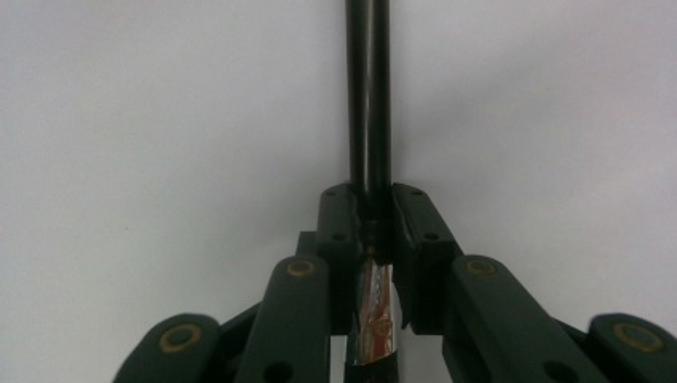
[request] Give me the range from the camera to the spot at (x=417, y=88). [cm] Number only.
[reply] 10.6
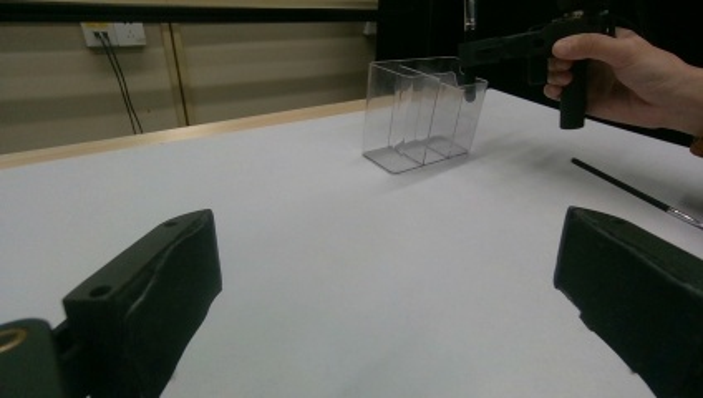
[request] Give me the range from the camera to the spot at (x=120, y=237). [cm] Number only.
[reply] 25.9
